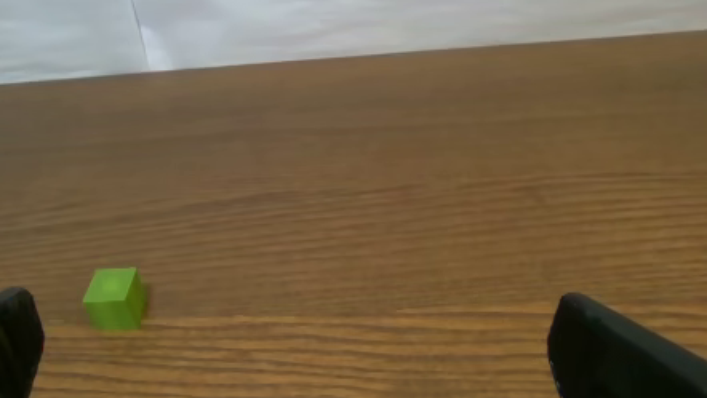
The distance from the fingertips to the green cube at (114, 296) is 23.9cm.
